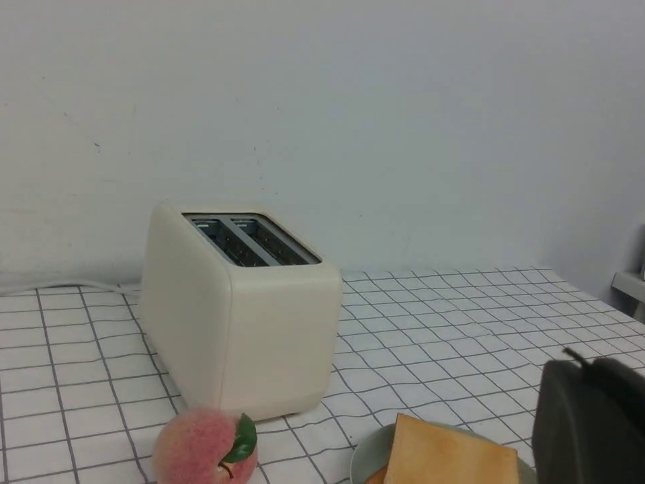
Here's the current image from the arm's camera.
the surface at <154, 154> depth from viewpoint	0.784 m
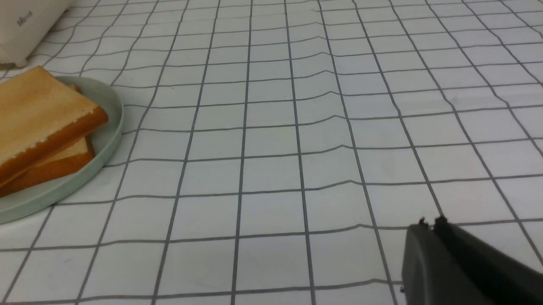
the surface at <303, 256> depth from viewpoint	0.250 m
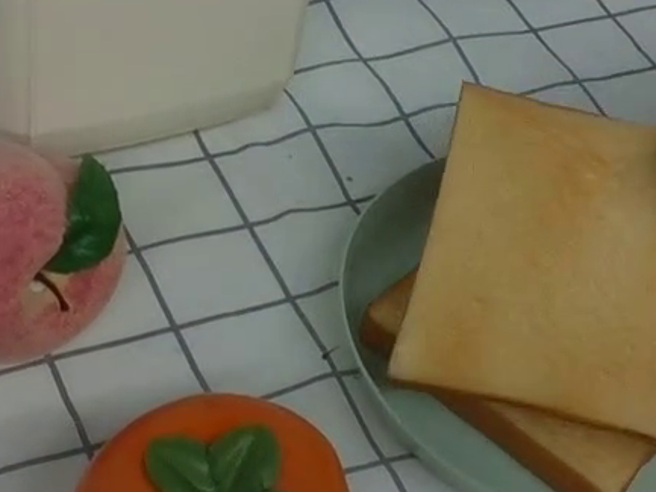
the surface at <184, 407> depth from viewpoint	0.415 m
